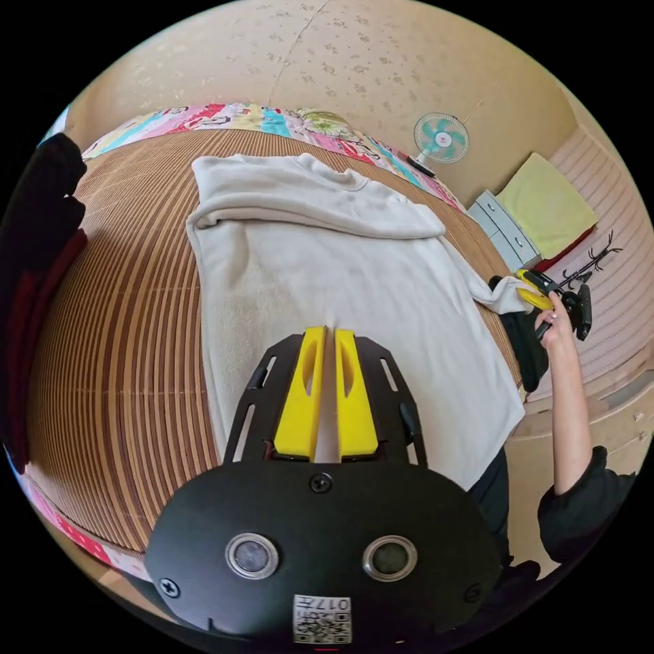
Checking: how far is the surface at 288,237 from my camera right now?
21.6 cm

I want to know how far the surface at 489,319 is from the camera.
40.2 cm

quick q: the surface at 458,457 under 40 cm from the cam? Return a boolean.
True

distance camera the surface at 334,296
20.8 cm

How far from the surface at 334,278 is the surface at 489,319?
45.6 cm

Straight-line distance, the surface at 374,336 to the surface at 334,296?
6.2 cm

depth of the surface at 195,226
16.4 cm

